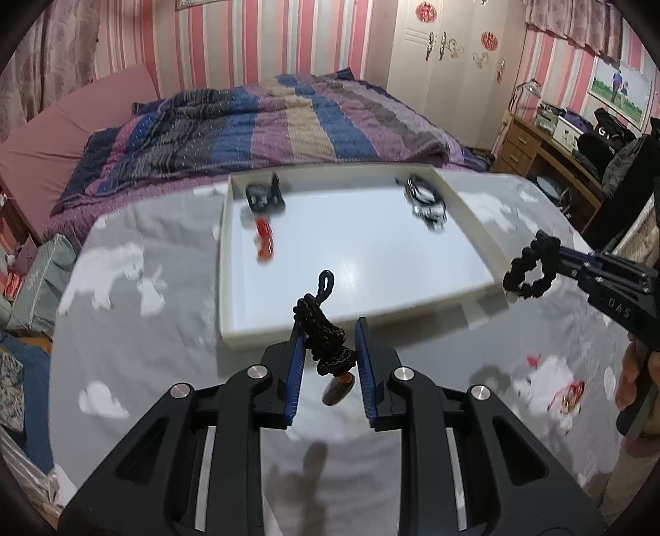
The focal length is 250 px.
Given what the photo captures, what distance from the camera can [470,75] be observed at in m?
1.721

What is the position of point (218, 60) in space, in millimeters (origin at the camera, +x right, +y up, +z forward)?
(-1091, 1999, 1735)

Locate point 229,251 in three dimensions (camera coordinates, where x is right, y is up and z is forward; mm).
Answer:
(-113, 14, 273)

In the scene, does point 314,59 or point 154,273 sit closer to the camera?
point 154,273

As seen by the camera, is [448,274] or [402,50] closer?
[448,274]

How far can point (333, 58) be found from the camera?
2001 millimetres

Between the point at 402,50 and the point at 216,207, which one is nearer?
the point at 216,207

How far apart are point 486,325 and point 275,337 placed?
230 mm

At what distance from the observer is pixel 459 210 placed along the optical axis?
0.350 metres

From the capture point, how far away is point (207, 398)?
2.61 inches

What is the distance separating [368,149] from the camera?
0.943 metres

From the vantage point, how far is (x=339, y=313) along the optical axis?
246 millimetres

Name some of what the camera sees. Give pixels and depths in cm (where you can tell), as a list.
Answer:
- black braided cord necklace [316,309]
- white tray [225,289]: 22.9 cm
- wooden desk [531,144]: 150.4 cm
- striped quilt [289,124]: 108.0 cm
- bracelet [523,285]

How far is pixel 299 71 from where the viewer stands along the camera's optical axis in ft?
6.763

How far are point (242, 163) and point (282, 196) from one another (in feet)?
2.082

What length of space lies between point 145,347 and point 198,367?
0.215ft

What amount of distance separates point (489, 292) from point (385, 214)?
17.6cm

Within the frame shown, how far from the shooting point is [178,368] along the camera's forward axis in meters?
0.191
